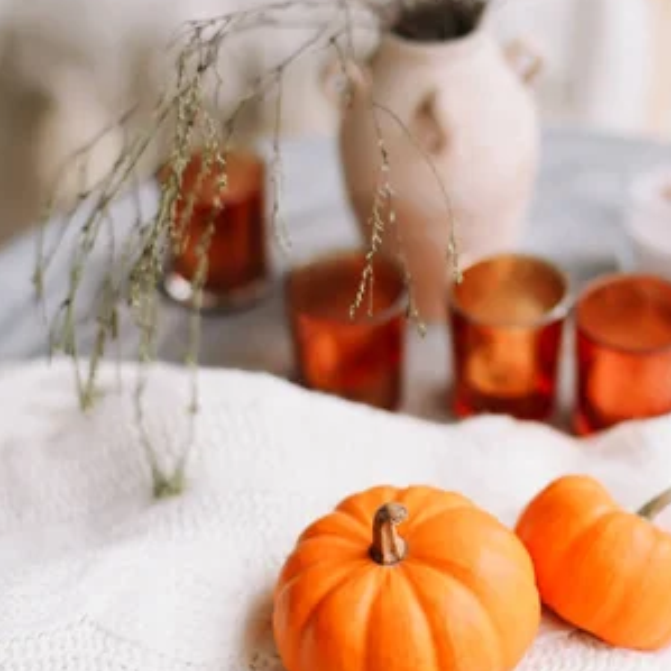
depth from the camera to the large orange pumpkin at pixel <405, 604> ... 28.2 inches
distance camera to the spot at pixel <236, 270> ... 38.6 inches
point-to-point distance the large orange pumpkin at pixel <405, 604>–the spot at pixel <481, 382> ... 7.5 inches
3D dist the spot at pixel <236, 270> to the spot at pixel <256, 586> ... 9.5 inches
